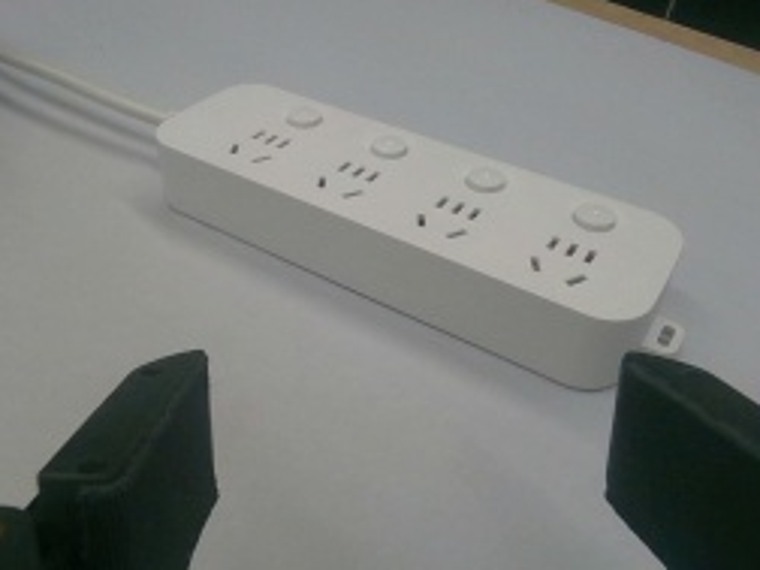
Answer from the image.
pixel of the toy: No toy in this image.
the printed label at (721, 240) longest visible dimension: Not in this picture.
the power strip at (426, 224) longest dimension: 191 mm.
